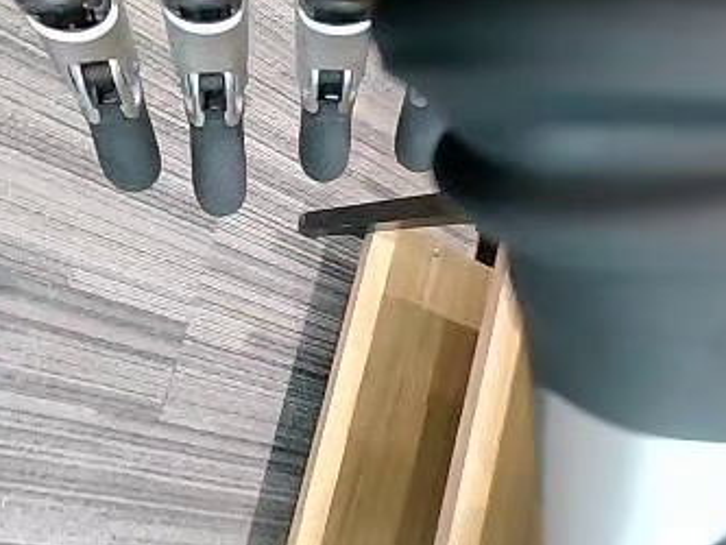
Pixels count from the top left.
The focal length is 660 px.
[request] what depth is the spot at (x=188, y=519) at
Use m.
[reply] 0.638m.
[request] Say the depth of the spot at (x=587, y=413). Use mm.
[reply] 74mm.
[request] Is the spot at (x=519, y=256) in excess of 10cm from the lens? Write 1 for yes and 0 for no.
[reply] 0
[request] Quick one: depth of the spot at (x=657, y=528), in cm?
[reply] 7.2cm.
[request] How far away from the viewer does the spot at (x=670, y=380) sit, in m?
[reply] 0.066m.
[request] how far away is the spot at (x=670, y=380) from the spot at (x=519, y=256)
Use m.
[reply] 0.018m.
